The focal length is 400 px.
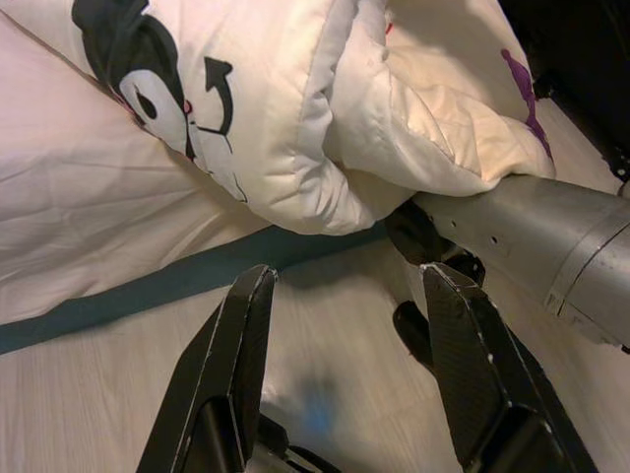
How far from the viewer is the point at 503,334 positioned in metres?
0.08

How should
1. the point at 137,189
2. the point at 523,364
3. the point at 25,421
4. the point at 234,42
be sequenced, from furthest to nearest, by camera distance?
1. the point at 25,421
2. the point at 137,189
3. the point at 234,42
4. the point at 523,364

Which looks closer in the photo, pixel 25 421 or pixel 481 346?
pixel 481 346

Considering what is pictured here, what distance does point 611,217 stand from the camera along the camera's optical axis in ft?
0.77

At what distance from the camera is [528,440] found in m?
0.07

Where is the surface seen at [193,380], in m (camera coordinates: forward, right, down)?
(0.072, -0.022, 0.025)

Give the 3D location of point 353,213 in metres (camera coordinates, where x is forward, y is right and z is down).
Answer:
(0.310, 0.027, -0.020)

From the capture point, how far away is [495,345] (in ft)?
0.26

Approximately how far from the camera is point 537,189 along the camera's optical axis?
287 mm

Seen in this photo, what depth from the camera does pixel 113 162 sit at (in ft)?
1.11

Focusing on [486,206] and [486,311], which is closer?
[486,311]

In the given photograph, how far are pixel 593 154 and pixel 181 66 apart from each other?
97.1 centimetres

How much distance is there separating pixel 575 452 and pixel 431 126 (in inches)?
8.62

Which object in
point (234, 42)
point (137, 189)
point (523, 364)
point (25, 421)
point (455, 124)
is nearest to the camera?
point (523, 364)

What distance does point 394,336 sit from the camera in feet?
2.25

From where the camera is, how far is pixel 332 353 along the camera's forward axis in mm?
680

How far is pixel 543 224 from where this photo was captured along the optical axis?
0.27 m

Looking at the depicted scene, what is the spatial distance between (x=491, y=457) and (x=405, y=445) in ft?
2.02

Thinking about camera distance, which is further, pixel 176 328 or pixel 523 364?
pixel 176 328

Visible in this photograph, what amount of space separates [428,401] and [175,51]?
611 millimetres

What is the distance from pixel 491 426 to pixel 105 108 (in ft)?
1.19

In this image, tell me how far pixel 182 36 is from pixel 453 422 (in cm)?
23.4

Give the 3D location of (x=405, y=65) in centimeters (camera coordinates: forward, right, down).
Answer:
(35.4, 7.6, -15.2)
